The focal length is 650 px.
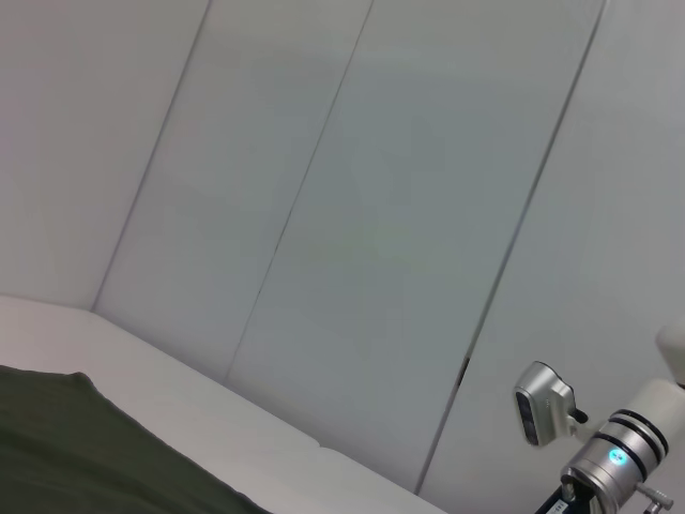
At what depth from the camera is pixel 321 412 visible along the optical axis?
1.007 meters

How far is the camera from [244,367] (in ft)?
3.544

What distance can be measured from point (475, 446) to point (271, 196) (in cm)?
52.2

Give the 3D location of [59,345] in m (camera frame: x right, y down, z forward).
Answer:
(-0.388, 0.119, 0.926)

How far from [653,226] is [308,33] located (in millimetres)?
648

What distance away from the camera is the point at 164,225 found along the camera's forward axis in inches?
47.22

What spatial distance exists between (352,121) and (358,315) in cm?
32.3

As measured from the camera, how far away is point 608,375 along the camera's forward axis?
0.846m

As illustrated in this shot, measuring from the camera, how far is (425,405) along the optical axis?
37.00 inches

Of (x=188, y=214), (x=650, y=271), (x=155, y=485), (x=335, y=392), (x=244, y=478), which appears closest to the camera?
(x=155, y=485)

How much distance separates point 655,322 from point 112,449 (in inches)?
25.93

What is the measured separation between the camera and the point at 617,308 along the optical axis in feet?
2.808

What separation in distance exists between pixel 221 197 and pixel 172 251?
13.3cm

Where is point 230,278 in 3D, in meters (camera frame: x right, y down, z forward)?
(-0.180, 0.031, 1.123)

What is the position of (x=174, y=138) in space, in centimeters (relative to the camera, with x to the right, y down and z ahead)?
(-30.0, -22.9, 122.4)

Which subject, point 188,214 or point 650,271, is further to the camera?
point 188,214

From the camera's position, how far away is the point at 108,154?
1.160m

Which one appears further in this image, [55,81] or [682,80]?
[55,81]

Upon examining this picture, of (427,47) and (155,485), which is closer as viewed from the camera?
(155,485)

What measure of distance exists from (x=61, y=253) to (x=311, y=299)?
451mm

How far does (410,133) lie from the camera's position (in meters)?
1.031

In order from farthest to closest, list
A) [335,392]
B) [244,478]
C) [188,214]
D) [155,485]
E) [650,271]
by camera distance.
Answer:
[188,214]
[335,392]
[650,271]
[244,478]
[155,485]

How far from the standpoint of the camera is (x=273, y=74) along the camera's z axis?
45.70 inches
